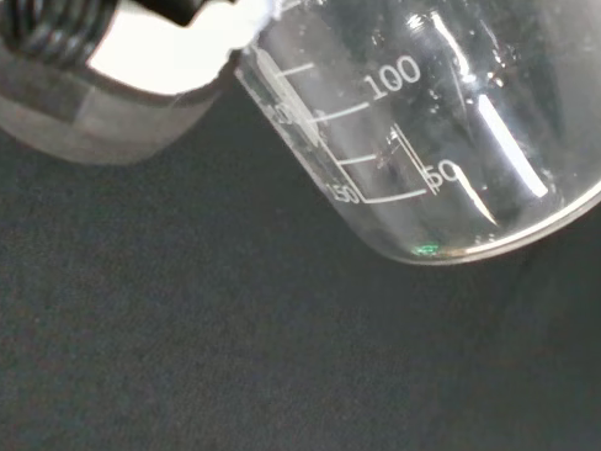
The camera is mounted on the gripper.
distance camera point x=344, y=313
roughly 34.1 cm
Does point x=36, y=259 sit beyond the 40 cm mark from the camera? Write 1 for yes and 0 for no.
0
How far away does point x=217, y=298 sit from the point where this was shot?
roughly 31.2 cm
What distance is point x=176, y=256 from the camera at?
roughly 29.9 cm
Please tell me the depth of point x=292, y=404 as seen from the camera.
roughly 34.2 cm
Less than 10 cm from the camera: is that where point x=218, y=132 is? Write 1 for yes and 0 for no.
0
